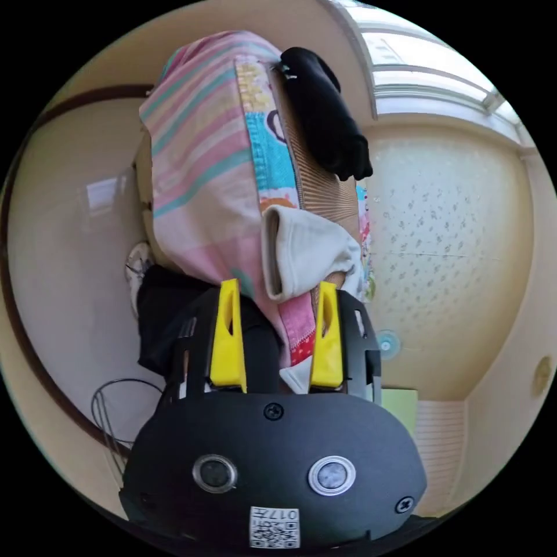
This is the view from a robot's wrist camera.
### How much distance separates the camera from the spot at 389,372?
Looks like 2.14 metres.

### Can you estimate how far the spot at 376,203 is from the spot at 396,238?
Close to 0.43 metres.

### Range to the spot at 370,278?
Close to 1.61 metres.

### camera to the spot at 387,238 distance pls
Depth: 1.52 metres.

### the spot at 376,203 or the spot at 394,333 nearer to camera
That would be the spot at 376,203.

### please estimate depth for the spot at 396,350
1.60 metres from the camera.

